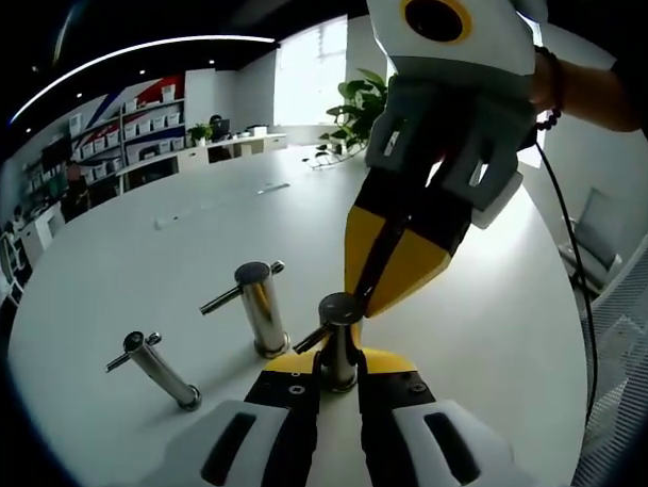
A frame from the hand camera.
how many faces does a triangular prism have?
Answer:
five faces
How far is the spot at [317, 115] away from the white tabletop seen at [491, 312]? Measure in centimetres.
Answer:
368.8 centimeters
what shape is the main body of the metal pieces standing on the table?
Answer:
they're cylindrical, each with a thin bar across the top.
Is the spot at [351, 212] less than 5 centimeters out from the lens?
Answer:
no
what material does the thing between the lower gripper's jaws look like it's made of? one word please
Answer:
metal
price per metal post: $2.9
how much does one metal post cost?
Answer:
$2.9 each
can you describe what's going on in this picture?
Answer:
two yellow-tipped grippers are working around a shiny metal post on a white table, with two similar metal posts standing nearby in an office-like room.
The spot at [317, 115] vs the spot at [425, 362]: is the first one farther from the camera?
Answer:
yes
